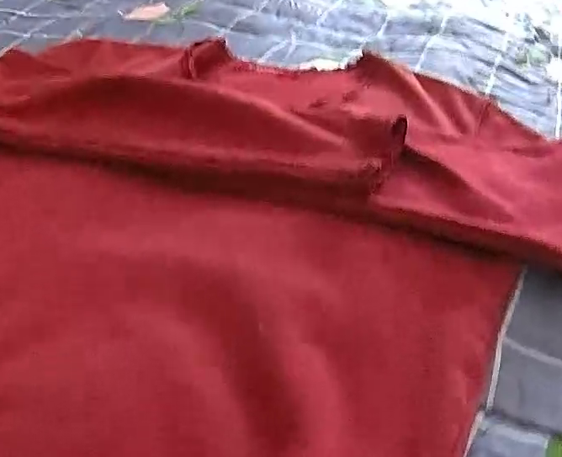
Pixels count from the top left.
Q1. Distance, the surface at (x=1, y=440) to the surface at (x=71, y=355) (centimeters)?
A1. I get 5.3 centimeters.

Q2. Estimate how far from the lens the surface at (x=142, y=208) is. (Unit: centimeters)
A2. It's 36.5 centimeters away.

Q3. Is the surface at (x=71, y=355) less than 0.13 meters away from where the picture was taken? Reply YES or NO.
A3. NO

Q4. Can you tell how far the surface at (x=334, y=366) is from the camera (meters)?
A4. Roughly 0.275 meters from the viewpoint.

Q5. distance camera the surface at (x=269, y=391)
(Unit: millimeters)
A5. Roughly 263 millimeters.

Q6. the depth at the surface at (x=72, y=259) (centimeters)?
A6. Around 33.3 centimeters.

